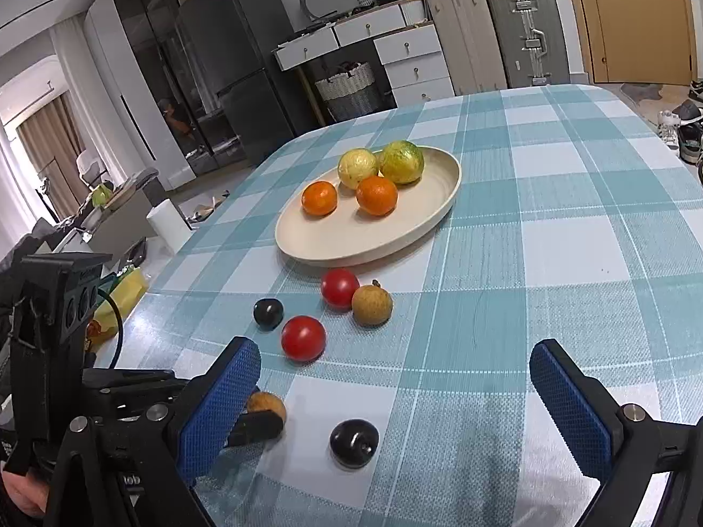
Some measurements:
### What's the camera's distance to the cream plate? Say it as you would aloud.
thirteen inches

### The brown fruit near [372, 302] — depth? Say it as you would aloud.
nine inches

### How far is it from the teal-and-white checked cloth near [577, 232] over to the cream plate near [345, 237]? Say it as you would aloud.
eight inches

### Width of the brown fruit near [372, 302] please. Say it as you would aloud.
one inch

